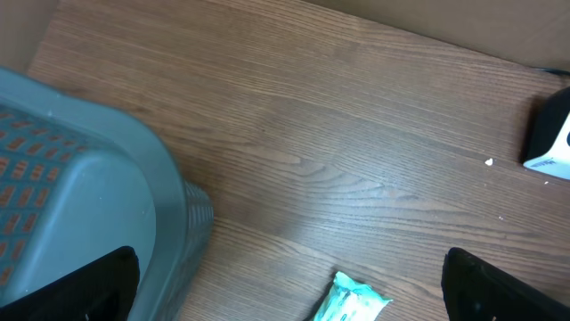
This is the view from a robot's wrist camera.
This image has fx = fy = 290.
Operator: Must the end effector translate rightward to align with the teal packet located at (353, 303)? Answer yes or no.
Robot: Yes.
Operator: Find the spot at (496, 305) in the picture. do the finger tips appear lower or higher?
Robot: Higher.
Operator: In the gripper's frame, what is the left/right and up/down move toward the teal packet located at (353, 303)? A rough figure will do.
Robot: Right by 4 in; down by 11 in.
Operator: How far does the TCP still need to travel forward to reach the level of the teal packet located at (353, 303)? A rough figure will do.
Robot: 8 in.
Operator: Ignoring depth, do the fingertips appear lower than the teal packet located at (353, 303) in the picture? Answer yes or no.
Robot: No.
